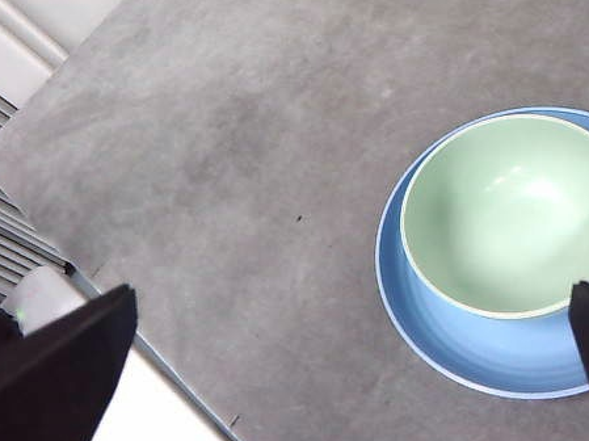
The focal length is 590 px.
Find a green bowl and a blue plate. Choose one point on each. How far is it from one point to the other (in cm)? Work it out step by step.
Green bowl: at (518, 210), depth ≈ 41.3 cm
Blue plate: at (524, 358), depth ≈ 35.7 cm
Offset across the image ≈ 8.5 cm
Depth offset = 41.3 − 35.7 = 5.6 cm
Straight-line distance = √(offset across the image² + depth offset²) = √(8.5² + 5.6²) = 10.2 cm
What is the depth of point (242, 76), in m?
0.612
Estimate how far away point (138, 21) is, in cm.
75.2
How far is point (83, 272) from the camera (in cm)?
55.4
